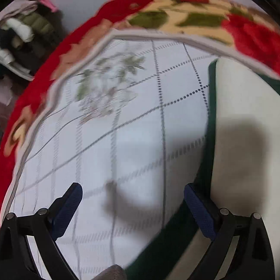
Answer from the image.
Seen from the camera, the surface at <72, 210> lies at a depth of 7.8 centimetres.
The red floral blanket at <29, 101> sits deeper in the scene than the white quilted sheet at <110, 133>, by 9.6 centimetres.
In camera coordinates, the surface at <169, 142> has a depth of 13.1 centimetres.
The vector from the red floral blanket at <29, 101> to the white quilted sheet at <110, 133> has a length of 28.6 centimetres.
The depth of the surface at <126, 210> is 12.0 centimetres.
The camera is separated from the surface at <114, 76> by 18.3 centimetres.
